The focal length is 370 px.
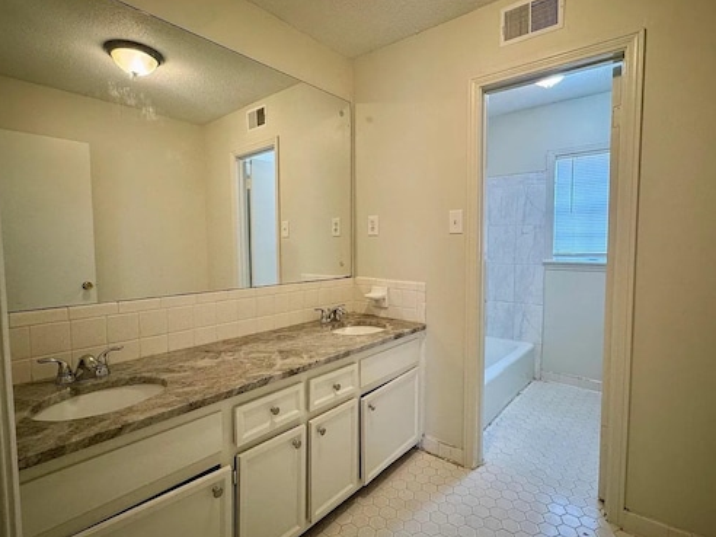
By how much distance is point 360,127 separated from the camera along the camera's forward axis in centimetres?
236

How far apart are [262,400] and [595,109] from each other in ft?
11.1

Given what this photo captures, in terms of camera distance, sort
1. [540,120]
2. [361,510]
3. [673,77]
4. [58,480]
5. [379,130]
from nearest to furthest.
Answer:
[58,480] < [673,77] < [361,510] < [379,130] < [540,120]

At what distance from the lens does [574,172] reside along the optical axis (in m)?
3.17

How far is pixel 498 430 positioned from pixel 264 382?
1845 mm

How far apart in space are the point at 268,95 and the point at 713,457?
2513 millimetres

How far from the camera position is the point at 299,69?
207cm

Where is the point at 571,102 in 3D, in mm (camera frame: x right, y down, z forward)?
(1834, -1426, 3141)

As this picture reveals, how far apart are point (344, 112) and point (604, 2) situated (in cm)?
140

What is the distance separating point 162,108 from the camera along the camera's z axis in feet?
5.30

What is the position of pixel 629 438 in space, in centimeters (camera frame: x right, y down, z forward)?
(116, 73, 156)

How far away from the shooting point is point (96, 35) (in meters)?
1.43

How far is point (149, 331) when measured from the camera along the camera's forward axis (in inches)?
61.0

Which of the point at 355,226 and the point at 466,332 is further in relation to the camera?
the point at 355,226

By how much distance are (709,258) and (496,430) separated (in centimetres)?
161

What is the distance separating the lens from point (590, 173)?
310 centimetres

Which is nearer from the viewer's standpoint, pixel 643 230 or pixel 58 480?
pixel 58 480

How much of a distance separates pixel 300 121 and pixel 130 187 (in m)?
0.99

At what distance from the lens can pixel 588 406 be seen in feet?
9.05

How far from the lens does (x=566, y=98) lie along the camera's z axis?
10.3 feet

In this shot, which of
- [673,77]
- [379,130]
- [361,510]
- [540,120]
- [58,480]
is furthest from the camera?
[540,120]

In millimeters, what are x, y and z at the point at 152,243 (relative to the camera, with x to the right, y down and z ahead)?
(-874, -105, 1608)

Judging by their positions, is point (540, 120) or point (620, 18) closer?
point (620, 18)
